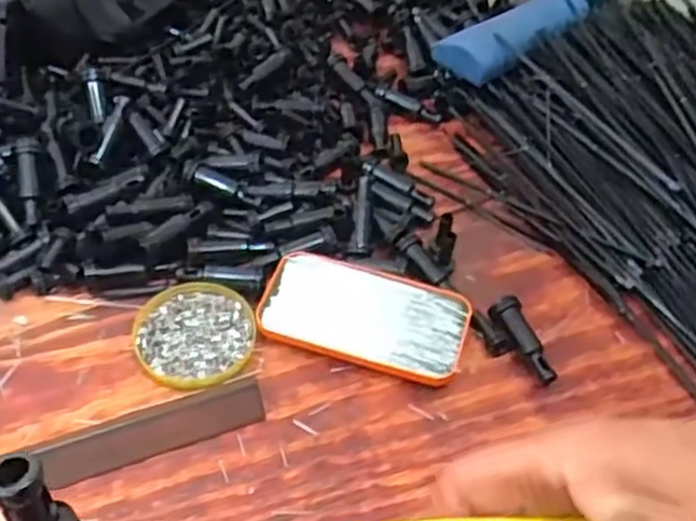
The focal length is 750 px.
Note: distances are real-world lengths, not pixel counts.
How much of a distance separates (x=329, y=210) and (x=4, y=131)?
291 mm

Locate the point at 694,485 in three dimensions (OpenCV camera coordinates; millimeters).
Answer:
(103, 67, 225)

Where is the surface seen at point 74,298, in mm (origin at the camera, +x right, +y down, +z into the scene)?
(-203, 28, 555)

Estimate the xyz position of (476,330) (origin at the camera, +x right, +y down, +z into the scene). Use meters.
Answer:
(0.093, 0.051, 0.549)

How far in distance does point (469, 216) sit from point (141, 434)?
1.031 ft

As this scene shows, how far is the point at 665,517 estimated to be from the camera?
0.219 metres

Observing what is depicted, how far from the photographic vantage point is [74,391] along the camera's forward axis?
50.2 centimetres

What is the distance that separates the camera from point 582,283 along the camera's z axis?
58.9cm

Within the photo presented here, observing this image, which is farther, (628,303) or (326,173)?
(326,173)

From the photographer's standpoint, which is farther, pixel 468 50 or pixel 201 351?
pixel 468 50

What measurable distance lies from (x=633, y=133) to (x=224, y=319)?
0.373 m

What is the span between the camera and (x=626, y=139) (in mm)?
635

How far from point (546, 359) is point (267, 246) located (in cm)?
22.5

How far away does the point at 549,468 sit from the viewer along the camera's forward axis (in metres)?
0.245

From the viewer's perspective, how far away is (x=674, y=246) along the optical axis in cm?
58.7

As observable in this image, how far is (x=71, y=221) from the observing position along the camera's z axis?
0.564m

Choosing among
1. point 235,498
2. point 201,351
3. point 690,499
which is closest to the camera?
point 690,499

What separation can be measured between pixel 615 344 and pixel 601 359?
0.055 ft

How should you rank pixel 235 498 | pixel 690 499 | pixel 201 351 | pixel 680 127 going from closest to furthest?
pixel 690 499, pixel 235 498, pixel 201 351, pixel 680 127

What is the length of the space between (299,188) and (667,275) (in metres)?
0.293

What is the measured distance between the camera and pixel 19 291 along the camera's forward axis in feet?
1.801

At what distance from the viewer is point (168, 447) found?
475 mm

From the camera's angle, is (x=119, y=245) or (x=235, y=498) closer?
(x=235, y=498)
